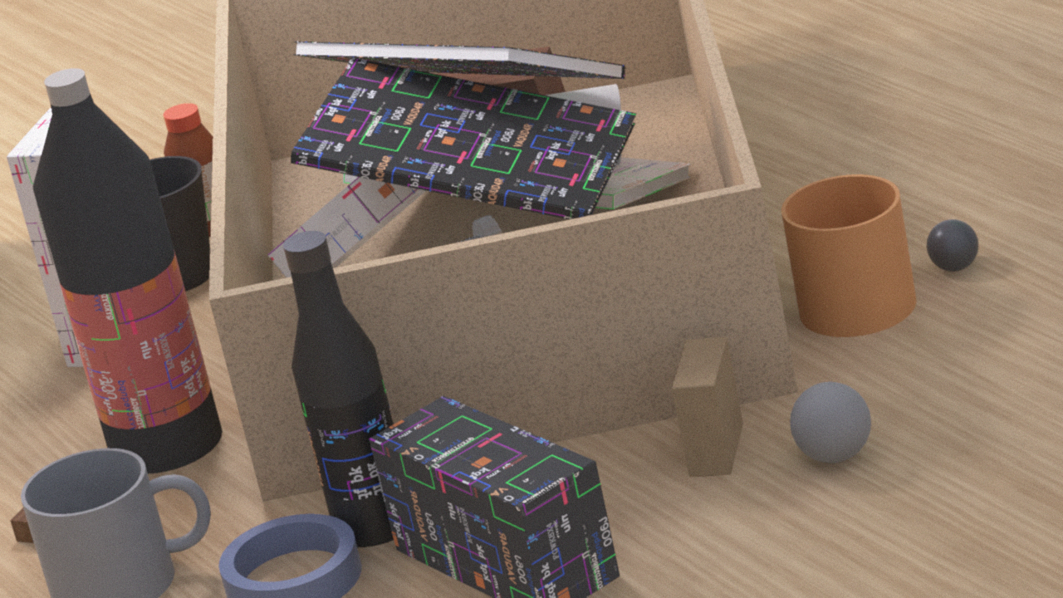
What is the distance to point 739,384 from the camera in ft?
8.223

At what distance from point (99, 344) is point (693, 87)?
692 mm

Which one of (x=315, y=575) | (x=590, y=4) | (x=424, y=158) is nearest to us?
(x=315, y=575)

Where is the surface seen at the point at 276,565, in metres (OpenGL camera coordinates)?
(-0.180, -0.189, -2.439)

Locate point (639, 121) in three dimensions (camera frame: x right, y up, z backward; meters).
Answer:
(0.094, 0.153, -2.971)

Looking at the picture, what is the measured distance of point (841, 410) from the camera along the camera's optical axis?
238.4 centimetres

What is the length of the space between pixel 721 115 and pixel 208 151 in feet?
1.689

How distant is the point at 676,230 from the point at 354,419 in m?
0.268

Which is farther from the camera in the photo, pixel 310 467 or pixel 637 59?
pixel 637 59

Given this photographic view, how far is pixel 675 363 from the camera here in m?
2.495

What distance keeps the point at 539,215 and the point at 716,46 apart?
260mm

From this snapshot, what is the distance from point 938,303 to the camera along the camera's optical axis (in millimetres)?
2591

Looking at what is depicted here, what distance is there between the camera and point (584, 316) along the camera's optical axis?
247.2cm

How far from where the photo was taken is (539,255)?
244.7 centimetres

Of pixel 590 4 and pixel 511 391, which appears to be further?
pixel 590 4

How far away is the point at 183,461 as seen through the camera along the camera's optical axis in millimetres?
2590

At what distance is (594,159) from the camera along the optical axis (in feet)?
8.690
